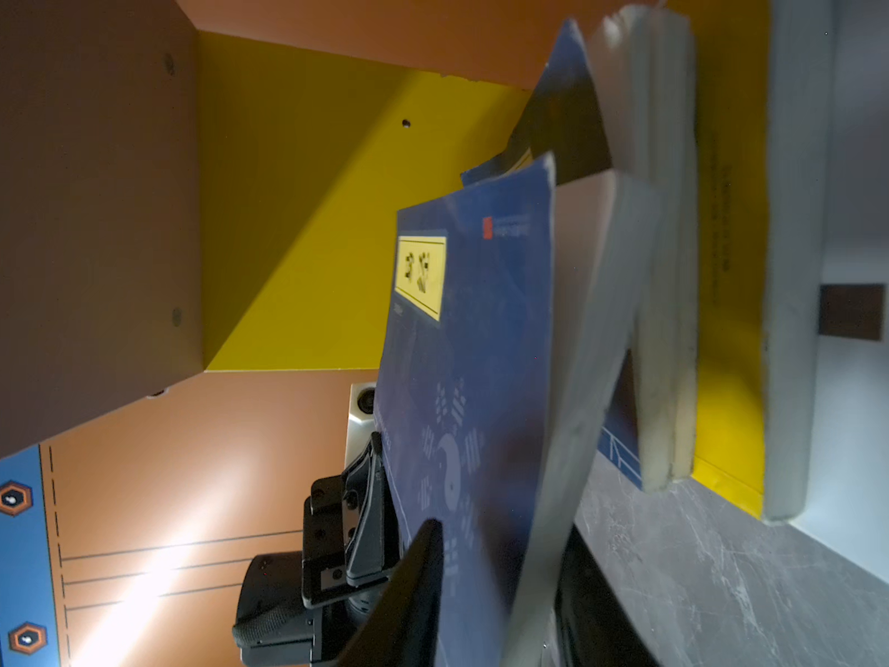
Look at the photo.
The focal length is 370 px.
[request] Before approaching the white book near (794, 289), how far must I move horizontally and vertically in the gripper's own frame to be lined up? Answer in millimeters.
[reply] 78 millimeters to the right, then 52 millimeters up
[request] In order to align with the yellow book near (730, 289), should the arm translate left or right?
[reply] right
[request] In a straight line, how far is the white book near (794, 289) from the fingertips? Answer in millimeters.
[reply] ~97 millimeters
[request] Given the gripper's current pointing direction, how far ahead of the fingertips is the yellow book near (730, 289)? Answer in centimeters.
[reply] ~3.5 centimeters
